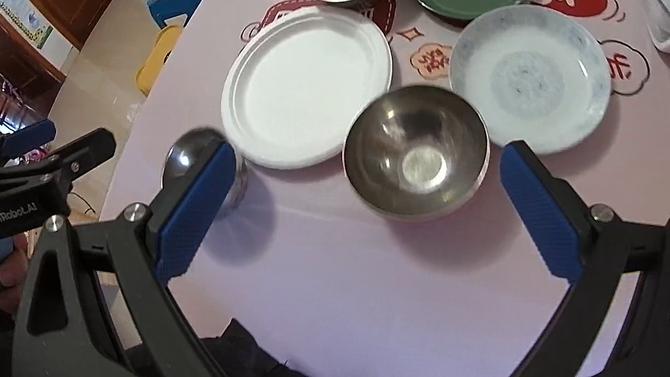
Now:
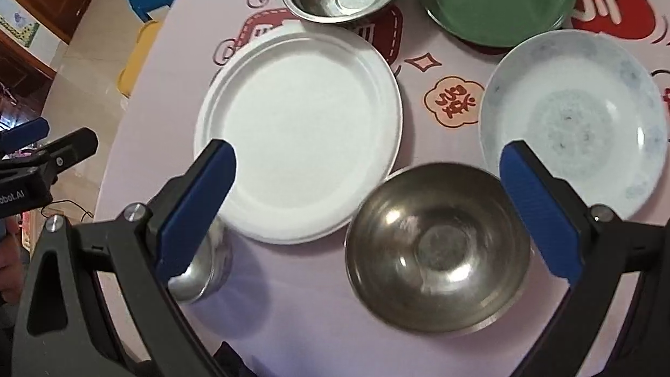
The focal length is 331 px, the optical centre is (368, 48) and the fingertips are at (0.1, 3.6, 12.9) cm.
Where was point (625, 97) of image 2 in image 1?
[573, 56]
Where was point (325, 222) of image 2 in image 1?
[327, 146]
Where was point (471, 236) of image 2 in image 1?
[442, 147]
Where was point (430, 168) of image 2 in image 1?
[408, 88]
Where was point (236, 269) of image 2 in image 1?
[248, 196]
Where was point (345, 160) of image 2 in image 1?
[346, 103]
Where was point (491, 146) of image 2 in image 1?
[460, 86]
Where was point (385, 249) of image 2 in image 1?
[373, 150]
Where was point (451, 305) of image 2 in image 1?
[427, 200]
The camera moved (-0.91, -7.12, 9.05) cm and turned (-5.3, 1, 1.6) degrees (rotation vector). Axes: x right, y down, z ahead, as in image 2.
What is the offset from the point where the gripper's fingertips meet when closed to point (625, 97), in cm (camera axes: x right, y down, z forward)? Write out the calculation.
Same point in image 1: (573, 56)
Lens distortion: too large to triangulate
Depth by eye ≈ 22.9 cm
Right of the camera ≈ 23.2 cm
Down from the camera ≈ 4.4 cm
Offset = (right, down, depth) - fingertips = (23.2, 4.4, 22.9) - (0.1, 3.6, 12.9) = (23.1, 0.8, 10.0) cm
Is that point where the fingertips would close? no
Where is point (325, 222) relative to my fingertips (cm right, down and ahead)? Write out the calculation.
Same point in image 1: (327, 146)
Lens distortion: too large to triangulate
Depth by eye ≈ 24.8 cm
Right of the camera ≈ -3.6 cm
Down from the camera ≈ 14.6 cm
Offset = (right, down, depth) - fingertips = (-3.6, 14.6, 24.8) - (0.1, 3.6, 12.9) = (-3.7, 11.0, 11.9) cm
Is that point where the fingertips would close? no
